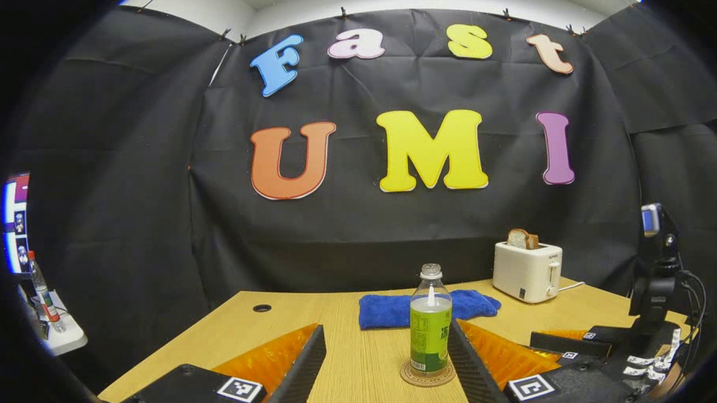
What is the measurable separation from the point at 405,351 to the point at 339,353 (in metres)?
0.113

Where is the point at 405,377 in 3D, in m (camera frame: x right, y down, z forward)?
(0.058, 0.279, 0.263)

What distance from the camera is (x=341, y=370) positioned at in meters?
0.296

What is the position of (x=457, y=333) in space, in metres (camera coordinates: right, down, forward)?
(0.055, 0.085, 0.115)

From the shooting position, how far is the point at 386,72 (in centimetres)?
72.8

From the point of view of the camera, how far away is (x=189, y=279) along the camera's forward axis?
0.634 meters

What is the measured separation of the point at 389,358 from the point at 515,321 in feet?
0.943

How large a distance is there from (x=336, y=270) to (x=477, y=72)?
2.947 ft

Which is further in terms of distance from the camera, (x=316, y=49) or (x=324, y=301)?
(x=316, y=49)

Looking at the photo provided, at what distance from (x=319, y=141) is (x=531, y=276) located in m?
0.713

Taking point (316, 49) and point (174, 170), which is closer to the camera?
point (174, 170)

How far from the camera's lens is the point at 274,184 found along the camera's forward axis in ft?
2.362

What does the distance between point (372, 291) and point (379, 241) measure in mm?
168

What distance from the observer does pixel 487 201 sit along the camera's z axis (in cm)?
66.5

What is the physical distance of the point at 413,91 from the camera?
0.710m

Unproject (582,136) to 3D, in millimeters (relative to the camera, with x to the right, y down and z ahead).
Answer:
(772, -290, 585)

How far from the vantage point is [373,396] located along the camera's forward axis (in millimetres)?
228

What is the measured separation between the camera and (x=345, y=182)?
27.45 inches

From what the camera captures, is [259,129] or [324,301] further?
[259,129]

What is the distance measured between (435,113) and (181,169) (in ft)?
2.753

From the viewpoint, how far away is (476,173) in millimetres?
672
